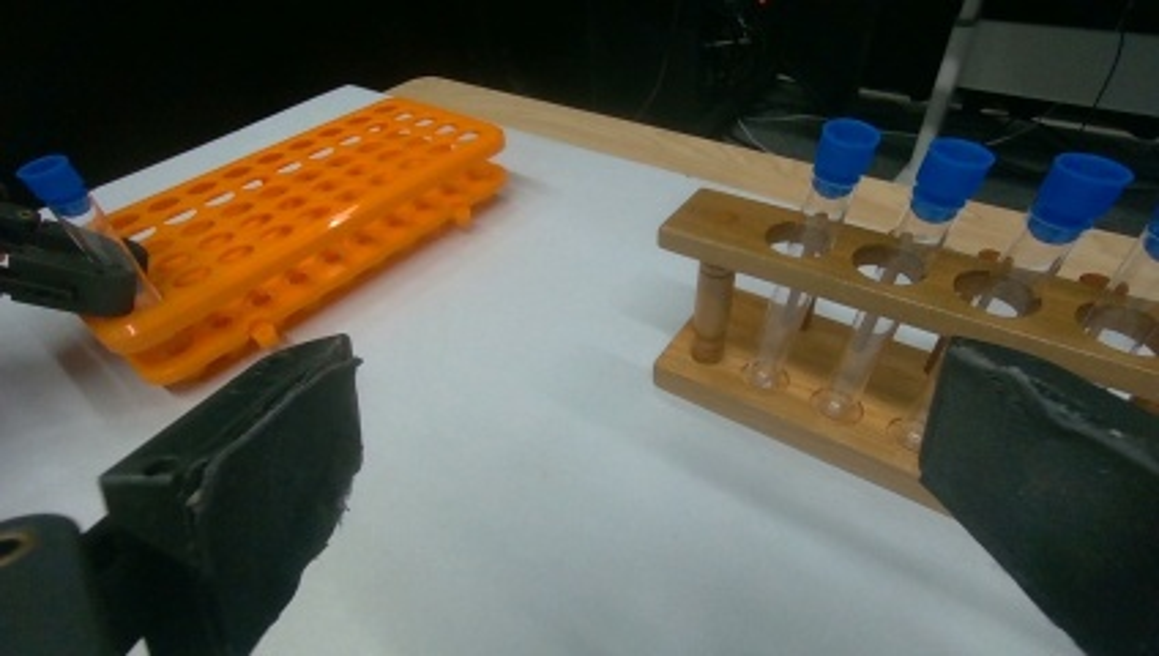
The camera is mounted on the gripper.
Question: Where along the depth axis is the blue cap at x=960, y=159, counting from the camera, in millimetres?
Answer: Depth: 157 mm.

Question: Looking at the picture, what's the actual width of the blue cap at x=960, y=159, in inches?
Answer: Probably around 0.6 in.

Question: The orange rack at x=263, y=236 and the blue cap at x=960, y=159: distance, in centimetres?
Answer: Close to 30.5 cm.

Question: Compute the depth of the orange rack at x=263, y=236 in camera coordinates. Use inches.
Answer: 12.1 in or so.

